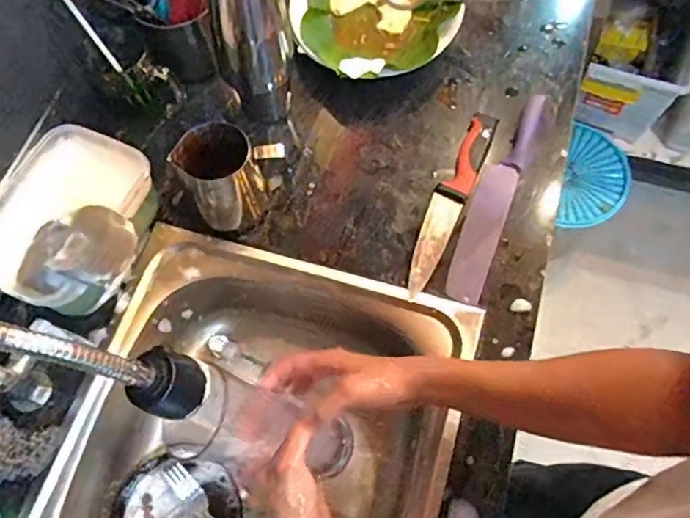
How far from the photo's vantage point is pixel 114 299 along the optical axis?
2.216 feet

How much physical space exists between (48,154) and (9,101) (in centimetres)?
7.1

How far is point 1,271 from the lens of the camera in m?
0.606

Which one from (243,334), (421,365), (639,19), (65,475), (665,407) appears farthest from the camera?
(639,19)

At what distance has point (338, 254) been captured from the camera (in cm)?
68.9

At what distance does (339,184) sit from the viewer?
2.388 feet

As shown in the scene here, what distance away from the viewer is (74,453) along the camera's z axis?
593 mm

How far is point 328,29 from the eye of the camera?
0.781 metres

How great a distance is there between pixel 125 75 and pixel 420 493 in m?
0.586

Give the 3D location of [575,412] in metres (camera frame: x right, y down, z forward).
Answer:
(0.189, 0.126, 0.476)

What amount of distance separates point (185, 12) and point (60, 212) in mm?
285

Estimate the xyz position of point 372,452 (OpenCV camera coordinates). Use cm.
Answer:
(3.4, 23.5, 70.6)

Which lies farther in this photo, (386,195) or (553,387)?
(386,195)

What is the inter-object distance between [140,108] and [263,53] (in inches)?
7.14

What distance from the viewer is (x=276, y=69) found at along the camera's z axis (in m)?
0.685

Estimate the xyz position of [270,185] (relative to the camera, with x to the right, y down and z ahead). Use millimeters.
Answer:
(-89, -88, 696)

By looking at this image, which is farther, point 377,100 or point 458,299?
point 377,100

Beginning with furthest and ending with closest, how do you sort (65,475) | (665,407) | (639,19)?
(639,19), (65,475), (665,407)

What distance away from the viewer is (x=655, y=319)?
1.626 metres

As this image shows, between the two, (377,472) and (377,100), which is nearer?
(377,472)

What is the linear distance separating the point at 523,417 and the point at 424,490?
14.8cm

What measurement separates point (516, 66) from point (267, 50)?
1.140 feet

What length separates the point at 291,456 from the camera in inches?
19.66
